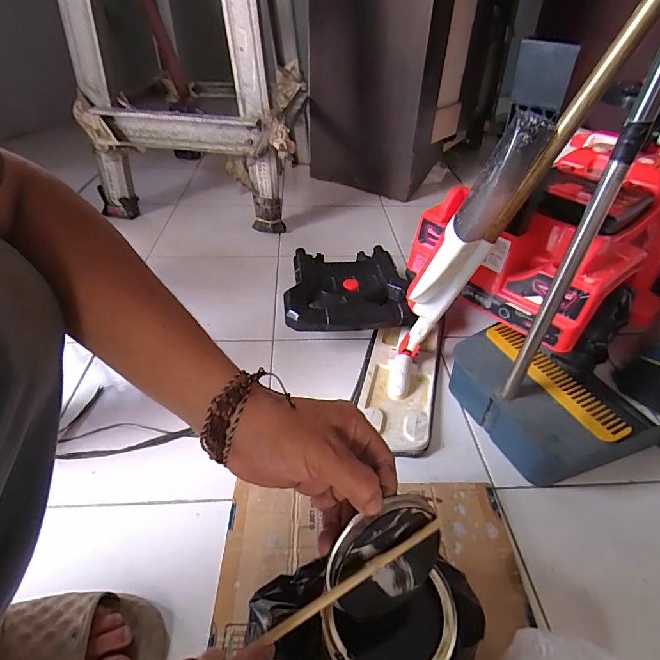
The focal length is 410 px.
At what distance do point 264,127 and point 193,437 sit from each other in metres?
0.71

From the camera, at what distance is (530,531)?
503mm

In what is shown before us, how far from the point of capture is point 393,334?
734mm

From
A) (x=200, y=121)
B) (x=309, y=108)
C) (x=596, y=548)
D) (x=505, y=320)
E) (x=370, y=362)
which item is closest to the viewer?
(x=596, y=548)

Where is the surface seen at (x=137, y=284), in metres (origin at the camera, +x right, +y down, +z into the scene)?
(-0.124, -0.029, 0.264)

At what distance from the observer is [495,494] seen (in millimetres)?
528

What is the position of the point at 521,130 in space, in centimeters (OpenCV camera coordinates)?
(20.6, -21.4, 44.0)

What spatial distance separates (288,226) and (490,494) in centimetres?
80.3

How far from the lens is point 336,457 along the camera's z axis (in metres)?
0.24

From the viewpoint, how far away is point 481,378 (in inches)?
23.37

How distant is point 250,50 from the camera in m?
0.90

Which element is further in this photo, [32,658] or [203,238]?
[203,238]

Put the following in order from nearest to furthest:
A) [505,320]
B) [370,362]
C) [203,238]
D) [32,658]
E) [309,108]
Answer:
[32,658], [505,320], [370,362], [203,238], [309,108]

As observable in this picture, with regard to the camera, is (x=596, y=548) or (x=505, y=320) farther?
(x=505, y=320)

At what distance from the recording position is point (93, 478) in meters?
0.53

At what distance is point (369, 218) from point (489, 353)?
0.64 meters

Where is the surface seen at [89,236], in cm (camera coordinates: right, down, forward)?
(-15.3, -6.0, 26.1)

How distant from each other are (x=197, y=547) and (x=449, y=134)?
56.86 inches

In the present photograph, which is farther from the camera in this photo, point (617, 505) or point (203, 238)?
point (203, 238)

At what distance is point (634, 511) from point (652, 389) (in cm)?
21.7

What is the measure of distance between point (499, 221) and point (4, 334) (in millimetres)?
498

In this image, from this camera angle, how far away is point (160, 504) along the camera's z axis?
0.50 metres

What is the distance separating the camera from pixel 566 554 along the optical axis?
0.48m
